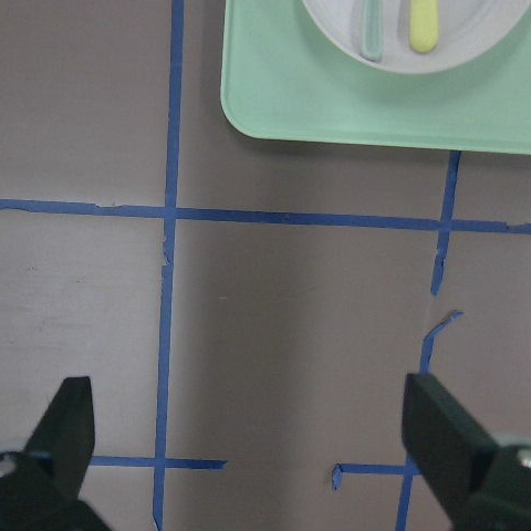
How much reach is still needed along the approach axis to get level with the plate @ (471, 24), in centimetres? 30.0 cm
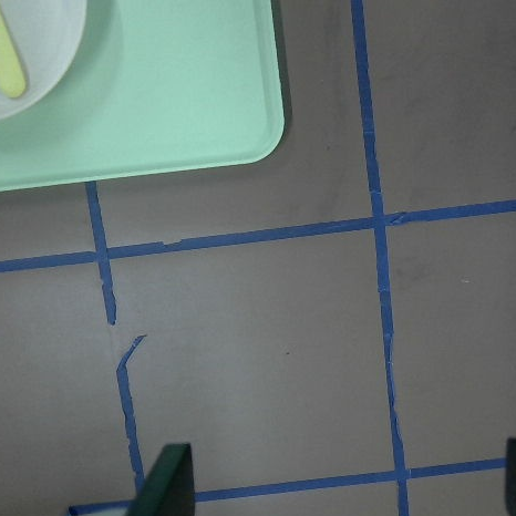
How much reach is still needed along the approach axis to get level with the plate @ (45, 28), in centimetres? 28.2 cm
